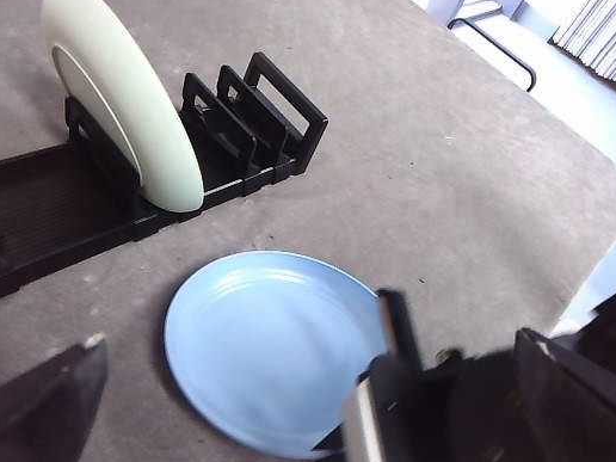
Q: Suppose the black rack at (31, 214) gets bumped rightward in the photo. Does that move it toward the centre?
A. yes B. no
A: A
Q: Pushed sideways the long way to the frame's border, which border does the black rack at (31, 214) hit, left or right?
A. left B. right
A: B
